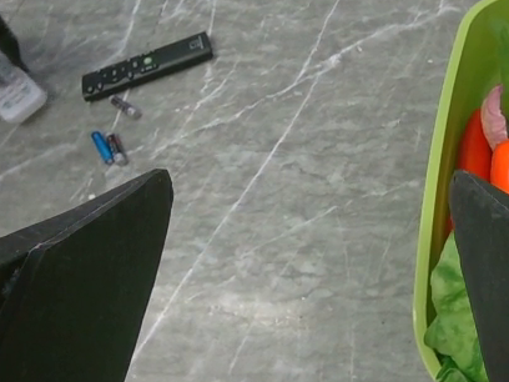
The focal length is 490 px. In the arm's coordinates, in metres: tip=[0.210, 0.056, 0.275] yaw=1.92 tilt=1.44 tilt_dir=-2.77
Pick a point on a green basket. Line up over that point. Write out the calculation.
Green basket: pixel (438, 161)
Spot straight below the gripper: (380, 332)
Error right in the image ≈ 0.055 m
Error up in the image ≈ 0.104 m
Image right, in the arm's axes = (cos(yaw), sin(yaw)) = (cos(1.92), sin(1.92)) = (-0.342, 0.940)
Image up, in the arm's axes = (-sin(yaw), cos(yaw)) = (-0.940, -0.342)
Move = error right × image right + error up × image up = 0.055 × (-0.342, 0.940) + 0.104 × (-0.940, -0.342) = (-0.117, 0.016) m
Target = tip + move = (0.210, 0.056) + (-0.117, 0.016) = (0.093, 0.072) m
Length of the move = √((-0.117)² + 0.016²) = 0.118 m
Already lined up (within 0.02 m)? 0.118 ≥ 0.02, so no
